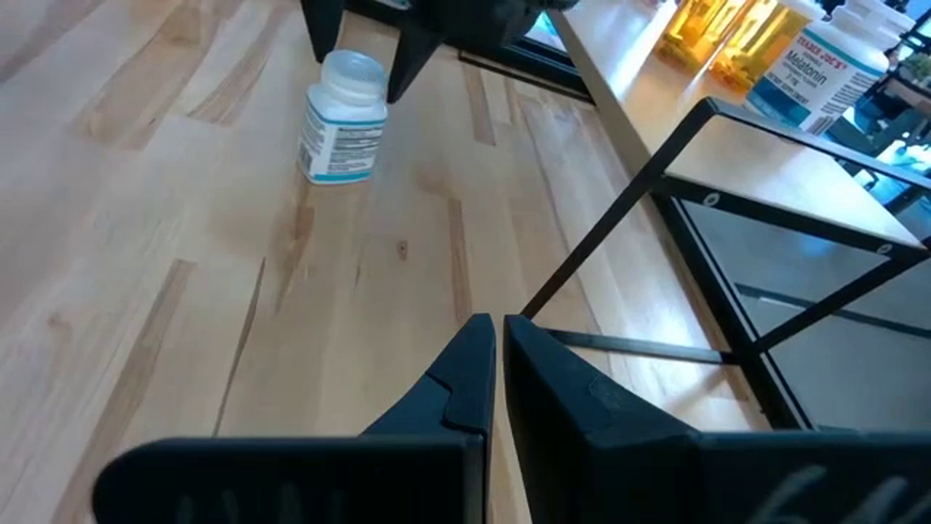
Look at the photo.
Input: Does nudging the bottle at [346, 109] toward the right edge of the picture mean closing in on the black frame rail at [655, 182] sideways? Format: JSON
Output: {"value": "yes"}
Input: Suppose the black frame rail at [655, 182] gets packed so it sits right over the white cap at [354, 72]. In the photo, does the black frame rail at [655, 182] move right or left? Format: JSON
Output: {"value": "left"}
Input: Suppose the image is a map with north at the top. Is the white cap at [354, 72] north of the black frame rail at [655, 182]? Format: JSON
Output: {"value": "yes"}
